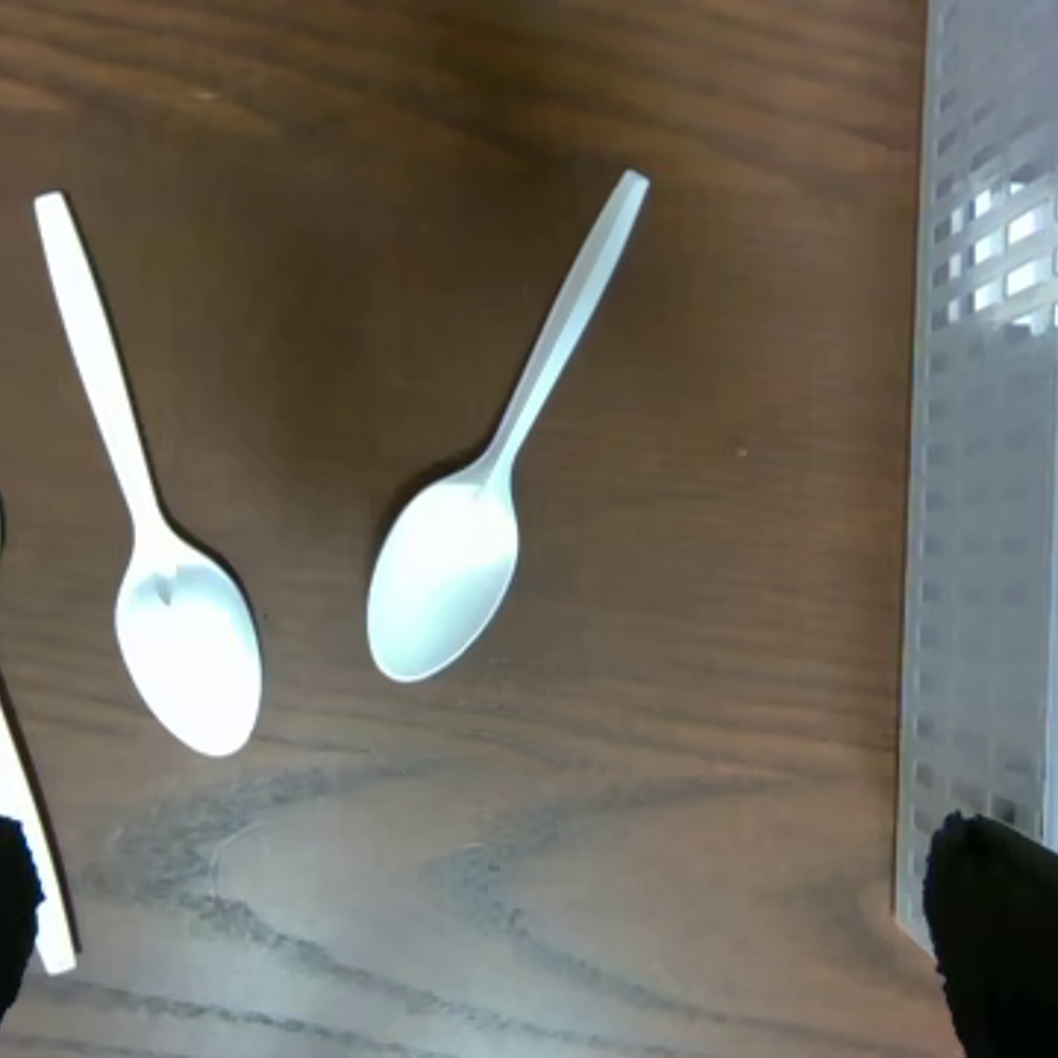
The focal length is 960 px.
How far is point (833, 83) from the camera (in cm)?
30.2
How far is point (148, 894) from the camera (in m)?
0.275
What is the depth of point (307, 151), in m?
0.286
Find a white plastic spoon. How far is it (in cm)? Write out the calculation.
Pixel: (186, 630)
Edges: (61, 196), (220, 752)
Size in pixels = √((220 − 61)² + (752 − 196)²) = 578 px
True size ≈ 17.0 cm
Distance from the camera = focal length × true size ÷ size in pixels = 960 × 17.0 ÷ 578 = 28.2 cm
